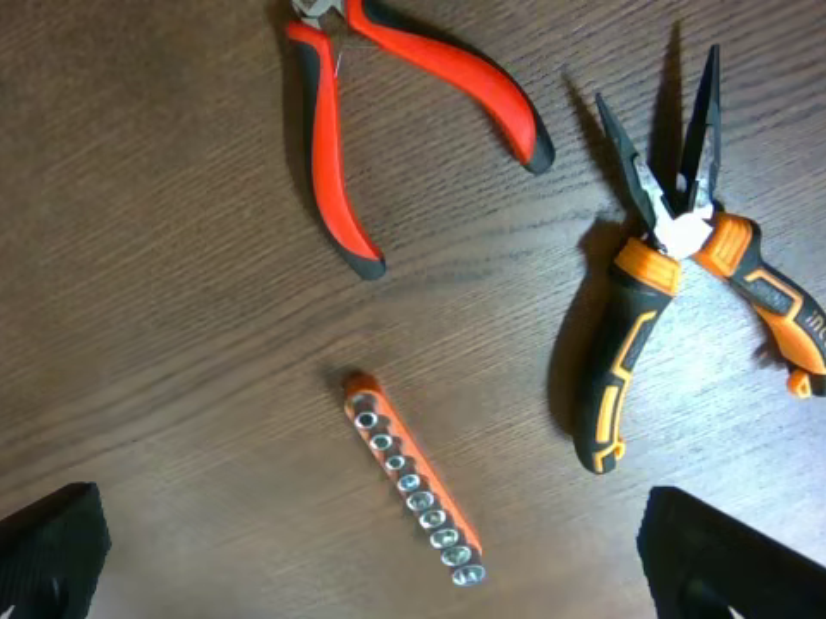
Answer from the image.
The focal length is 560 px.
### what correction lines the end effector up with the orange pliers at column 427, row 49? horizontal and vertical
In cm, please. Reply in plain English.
1.7 cm to the right and 7.2 cm up in the gripper frame.

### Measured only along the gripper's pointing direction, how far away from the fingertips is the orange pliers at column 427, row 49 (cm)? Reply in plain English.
10.3 cm from the fingertips.

